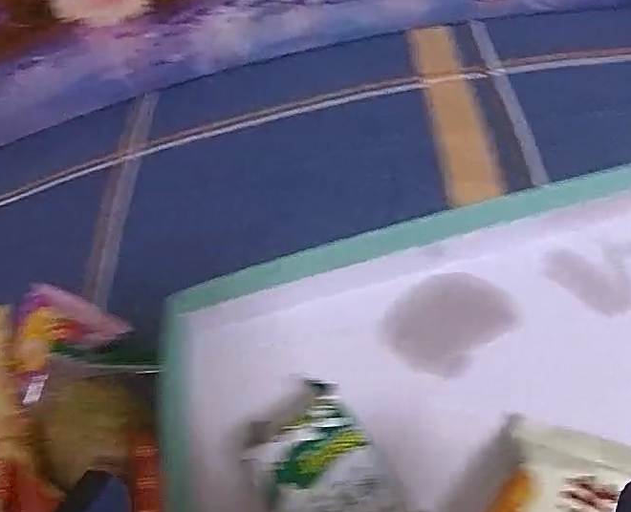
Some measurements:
Q: is the spot at 533,254 behind the spot at 140,289 depth-wise
Yes or no?
A: no
Q: Locate the green-and-white packet with one point. Answer 'can't see it' if you can't see it.
A: 347,501
Q: Which is at less depth: the spot at 46,382 or the spot at 49,119?
A: spot at 46,382
